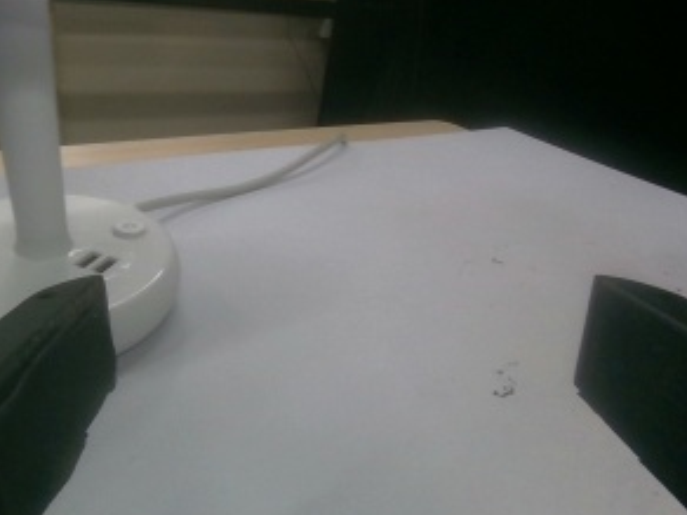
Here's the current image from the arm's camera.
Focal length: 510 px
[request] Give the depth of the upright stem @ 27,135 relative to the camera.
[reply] approx. 18.0 centimeters
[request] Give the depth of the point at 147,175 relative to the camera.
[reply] approx. 36.1 centimeters
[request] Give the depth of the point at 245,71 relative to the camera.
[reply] approx. 164.0 centimeters
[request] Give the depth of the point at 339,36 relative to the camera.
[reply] approx. 167.2 centimeters
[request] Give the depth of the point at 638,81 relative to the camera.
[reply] approx. 79.9 centimeters
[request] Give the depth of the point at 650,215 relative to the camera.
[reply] approx. 49.0 centimeters
